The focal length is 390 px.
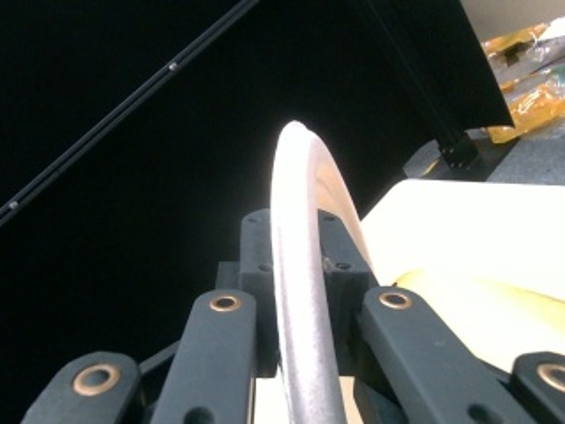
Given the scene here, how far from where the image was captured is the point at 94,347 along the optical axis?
3.957 feet

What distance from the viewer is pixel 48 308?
112.5cm

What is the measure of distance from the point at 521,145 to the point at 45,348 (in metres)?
1.842

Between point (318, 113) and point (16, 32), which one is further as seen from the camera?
point (318, 113)

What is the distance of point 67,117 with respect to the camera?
105.9 cm

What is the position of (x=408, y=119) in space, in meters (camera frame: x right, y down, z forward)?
(0.511, -0.379, 1.609)

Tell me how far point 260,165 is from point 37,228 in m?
0.729

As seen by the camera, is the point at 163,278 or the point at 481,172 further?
the point at 481,172

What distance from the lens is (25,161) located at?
1.029 m

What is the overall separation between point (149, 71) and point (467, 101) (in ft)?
3.749

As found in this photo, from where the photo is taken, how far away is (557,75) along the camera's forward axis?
1768 mm

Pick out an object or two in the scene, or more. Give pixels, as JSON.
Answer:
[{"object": "lid", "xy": [302, 265]}]

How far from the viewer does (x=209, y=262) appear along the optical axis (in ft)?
4.348

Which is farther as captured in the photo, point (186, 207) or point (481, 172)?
point (481, 172)

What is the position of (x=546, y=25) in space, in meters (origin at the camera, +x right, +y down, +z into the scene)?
(1.314, -0.933, 2.019)

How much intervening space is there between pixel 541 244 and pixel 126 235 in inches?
42.76

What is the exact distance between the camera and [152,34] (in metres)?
1.123

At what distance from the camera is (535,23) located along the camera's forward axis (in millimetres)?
1575
